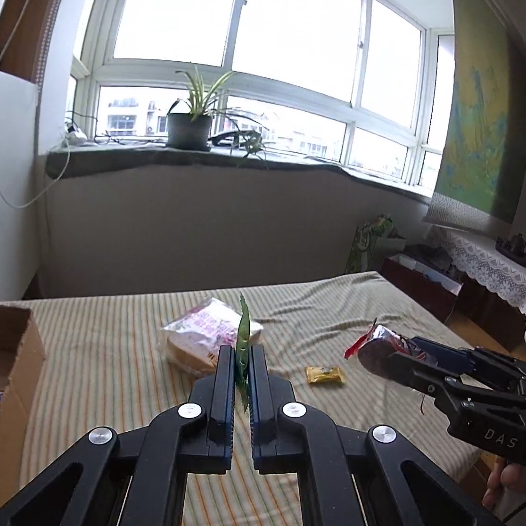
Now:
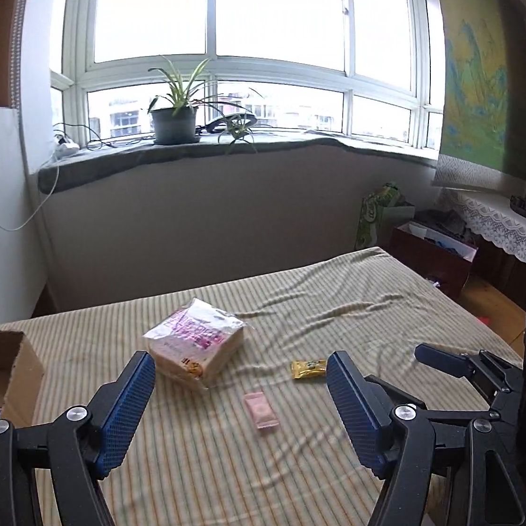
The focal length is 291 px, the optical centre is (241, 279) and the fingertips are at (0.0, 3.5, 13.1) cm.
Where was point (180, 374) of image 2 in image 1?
[203, 369]
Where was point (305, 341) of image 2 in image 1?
[316, 349]
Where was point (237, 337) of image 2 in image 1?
[254, 339]
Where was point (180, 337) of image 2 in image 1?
[203, 333]
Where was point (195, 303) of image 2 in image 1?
[214, 303]
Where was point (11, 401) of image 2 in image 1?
[14, 383]
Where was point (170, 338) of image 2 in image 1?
[193, 333]
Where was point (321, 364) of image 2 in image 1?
[334, 370]
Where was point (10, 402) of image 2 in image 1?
[14, 384]
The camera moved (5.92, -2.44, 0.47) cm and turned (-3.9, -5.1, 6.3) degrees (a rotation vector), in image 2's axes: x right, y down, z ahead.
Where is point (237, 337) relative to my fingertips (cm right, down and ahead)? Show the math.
In image 1: (254, 339)
Lens distortion: small
Without the rotation = (254, 339) rotated by (3.9, 5.1, -6.3) degrees = (285, 316)
Shift in x = 285 - 237 = 48 px
Pixels from centre = 285 - 241 = 44 px
Depth = (focal length * move right - pixels from centre * move ahead) / shift = (291 * 5.92 - 44 * 0.47) / 48 = (1722.72 - 20.68) / 48 = 1702.04 / 48 = 35.5 cm
Right of the camera = (x - centre x) * depth / focal length = (237 - 241) * 35.5 / 291 = -0.5 cm
Down from the camera = (y - centre y) * depth / focal length = (337 - 279) * 35.5 / 291 = 7.1 cm
From the fingertips = (right, down, depth) - fingertips = (-0.5, 7.1, 35.5) - (0.0, 3.5, 13.1) = (-0.5, 3.6, 22.4) cm
Between the fingers? no
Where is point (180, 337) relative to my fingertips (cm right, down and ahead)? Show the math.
In image 1: (203, 333)
Lens distortion: small
Without the rotation = (203, 333) rotated by (3.9, 5.1, -6.3) degrees = (234, 315)
Shift in x = 234 - 180 = 54 px
Pixels from centre = 234 - 241 = -7 px
Depth = (focal length * move right - pixels from centre * move ahead) / shift = (291 * 5.92 - (-7) * 0.47) / 54 = (1722.72 - (-3.29)) / 54 = 1726.01 / 54 = 32.0 cm
Right of the camera ≈ -6.8 cm
Down from the camera ≈ 6.6 cm
From the fingertips = (right, down, depth) - fingertips = (-6.8, 6.6, 32.0) - (0.0, 3.5, 13.1) = (-6.8, 3.1, 18.9) cm
Between the fingers? no
